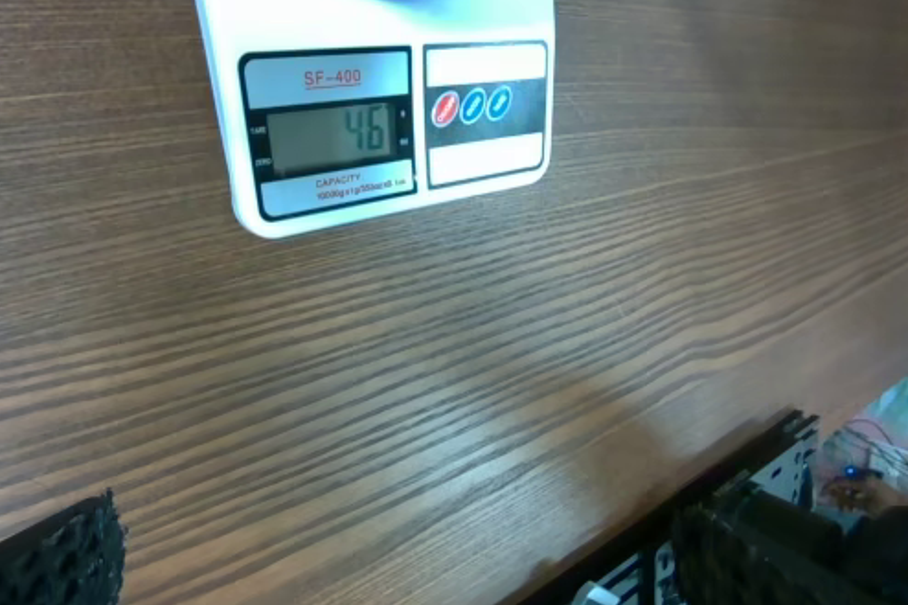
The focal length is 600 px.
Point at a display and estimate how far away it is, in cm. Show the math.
Location: (328, 136)
Endpoints: (328, 109), (334, 164)
Size in pixels = sqrt((334 - 328)^2 + (164 - 109)^2) = 55 px
Actual size ≈ 1.9 cm
Depth = focal length * actual size / size in pixels = 600 * 1.9 / 55 = 20.7 cm
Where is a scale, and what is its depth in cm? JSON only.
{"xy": [385, 89], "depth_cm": 22.0}
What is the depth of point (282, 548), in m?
0.26
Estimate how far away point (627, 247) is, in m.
0.35
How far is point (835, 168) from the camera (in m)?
0.48
